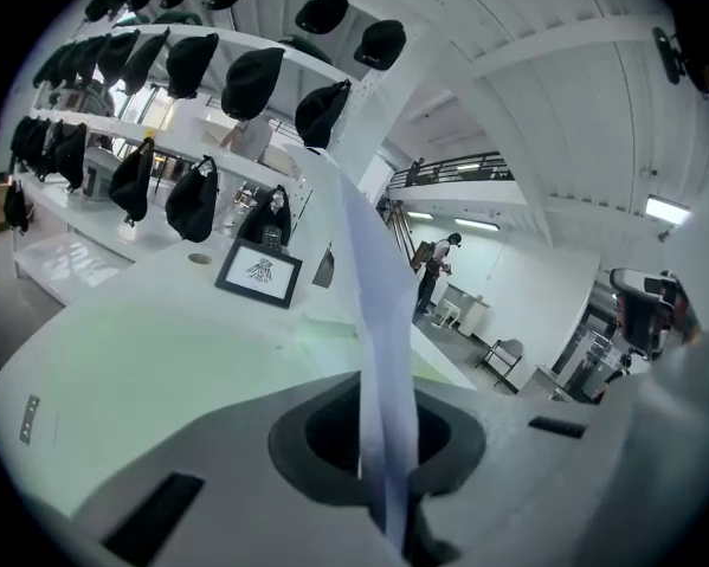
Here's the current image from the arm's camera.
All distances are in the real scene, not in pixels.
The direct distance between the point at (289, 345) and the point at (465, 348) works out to 2.9 m.
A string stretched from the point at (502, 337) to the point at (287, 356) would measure 3.8 m.
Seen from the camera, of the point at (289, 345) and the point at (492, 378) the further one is the point at (492, 378).
